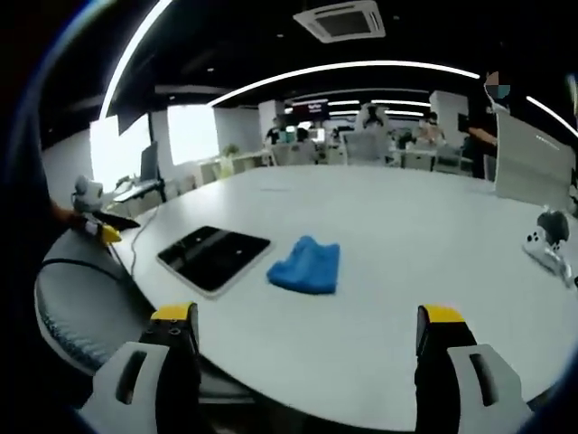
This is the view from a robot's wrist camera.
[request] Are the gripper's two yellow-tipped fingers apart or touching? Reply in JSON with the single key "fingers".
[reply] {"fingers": "apart"}
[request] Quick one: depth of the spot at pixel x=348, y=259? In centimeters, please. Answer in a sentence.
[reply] That's 29 cm.
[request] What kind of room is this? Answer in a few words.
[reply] An open-plan office
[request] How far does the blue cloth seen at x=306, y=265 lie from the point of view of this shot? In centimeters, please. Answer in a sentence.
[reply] Its depth is about 27 cm.
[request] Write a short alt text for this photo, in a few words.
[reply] Gripper facing a white office table
